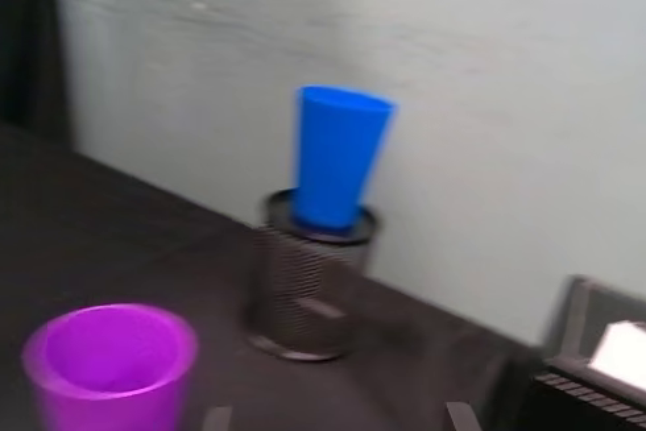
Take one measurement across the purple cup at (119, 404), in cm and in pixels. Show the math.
Actual span ≈ 5.9 cm
Endpoints: (44, 427), (183, 386)
Span in pixels = √((183 − 44)² + (427 − 386)²) = 145 px
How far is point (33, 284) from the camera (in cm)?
39.1
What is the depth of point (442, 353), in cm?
40.8
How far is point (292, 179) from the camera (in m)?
0.865
